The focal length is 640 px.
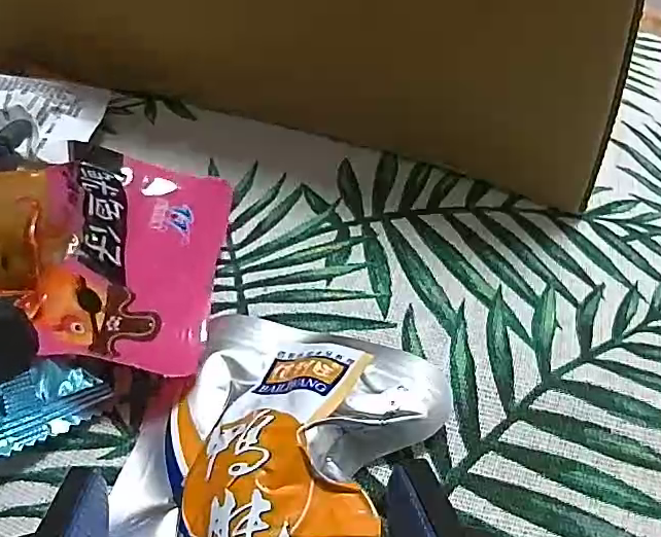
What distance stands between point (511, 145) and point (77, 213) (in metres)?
0.13

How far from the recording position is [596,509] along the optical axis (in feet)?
0.41

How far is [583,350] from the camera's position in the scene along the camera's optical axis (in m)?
0.15

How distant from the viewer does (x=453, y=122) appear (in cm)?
19.1

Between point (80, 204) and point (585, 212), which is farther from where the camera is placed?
point (585, 212)

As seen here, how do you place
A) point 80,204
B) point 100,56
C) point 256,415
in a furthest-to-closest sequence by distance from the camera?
point 100,56
point 80,204
point 256,415

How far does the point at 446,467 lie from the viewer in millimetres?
132

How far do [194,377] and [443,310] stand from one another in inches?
2.58

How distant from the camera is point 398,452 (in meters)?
0.13

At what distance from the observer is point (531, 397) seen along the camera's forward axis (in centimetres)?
14.4

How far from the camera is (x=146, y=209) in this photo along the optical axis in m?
0.16

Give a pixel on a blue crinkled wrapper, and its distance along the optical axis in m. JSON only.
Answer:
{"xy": [24, 408], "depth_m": 0.130}

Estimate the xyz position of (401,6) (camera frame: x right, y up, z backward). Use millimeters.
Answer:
(22, 75, -170)

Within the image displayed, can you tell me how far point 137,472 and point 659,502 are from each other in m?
0.12

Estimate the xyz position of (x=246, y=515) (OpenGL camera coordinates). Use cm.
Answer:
(-1.5, -4.5, -11.0)

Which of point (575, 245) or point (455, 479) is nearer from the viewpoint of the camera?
point (455, 479)

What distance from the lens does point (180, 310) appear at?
14.6cm

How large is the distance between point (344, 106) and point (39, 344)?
125mm
